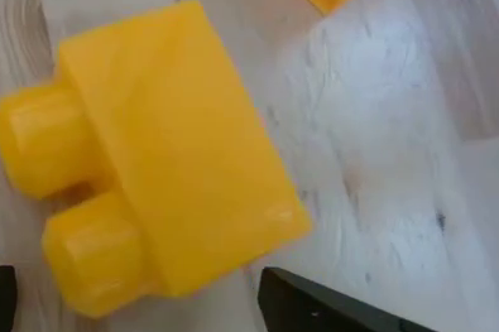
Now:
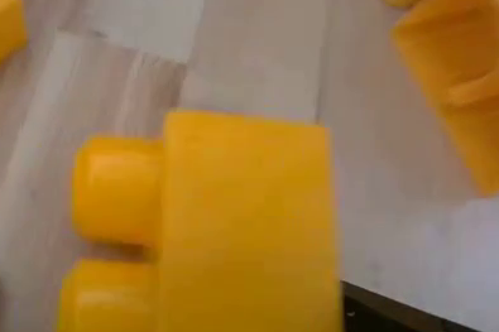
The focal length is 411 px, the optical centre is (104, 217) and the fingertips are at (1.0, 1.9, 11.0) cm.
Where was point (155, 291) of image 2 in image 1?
[127, 208]
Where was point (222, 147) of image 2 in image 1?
[124, 51]
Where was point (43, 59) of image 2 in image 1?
out of view
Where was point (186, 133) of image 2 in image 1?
[84, 57]
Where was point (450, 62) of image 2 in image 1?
out of view
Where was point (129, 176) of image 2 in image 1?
[52, 121]
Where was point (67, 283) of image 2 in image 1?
[51, 242]
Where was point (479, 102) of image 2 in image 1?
out of view
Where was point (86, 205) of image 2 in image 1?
[25, 167]
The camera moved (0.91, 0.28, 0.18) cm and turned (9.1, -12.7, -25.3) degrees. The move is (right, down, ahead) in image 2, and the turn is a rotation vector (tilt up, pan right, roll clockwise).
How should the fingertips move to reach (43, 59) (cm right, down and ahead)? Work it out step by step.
Match in image 1: out of view, so can't triangulate
Depth ≈ 13.2 cm
Right of the camera = (x - centre x) * depth / focal length = (43 - 104) * 13.2 / 411 = -2.0 cm
Down from the camera = (y - centre y) * depth / focal length = (59 - 217) * 13.2 / 411 = -5.1 cm
From the fingertips = (right, down, depth) - fingertips = (-2.0, -5.1, 13.2) - (1.0, 1.9, 11.0) = (-3.0, -7.0, 2.2) cm
Would the fingertips close on that exact spot? no
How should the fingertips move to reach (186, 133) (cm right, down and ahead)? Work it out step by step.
Match in image 1: (84, 57)
Lens distortion: small
Without the rotation = (84, 57) rotated by (-9.1, 12.7, 25.3) degrees = (228, 149)
Disparity in x = 228 - 186 = 42 px
Pixels from centre = 228 - 104 = 124 px
Depth = (focal length * move right - pixels from centre * move ahead) / disparity = (411 * 0.91 - 124 * 0.18) / 42 = (374.01 - 22.32) / 42 = 351.69 / 42 = 8.4 cm
Right of the camera = (x - centre x) * depth / focal length = (186 - 104) * 8.4 / 411 = 1.7 cm
Down from the camera = (y - centre y) * depth / focal length = (133 - 217) * 8.4 / 411 = -1.7 cm
From the fingertips = (right, down, depth) - fingertips = (1.7, -1.7, 8.4) - (1.0, 1.9, 11.0) = (0.7, -3.6, -2.6) cm
Would the fingertips close on that exact spot? no
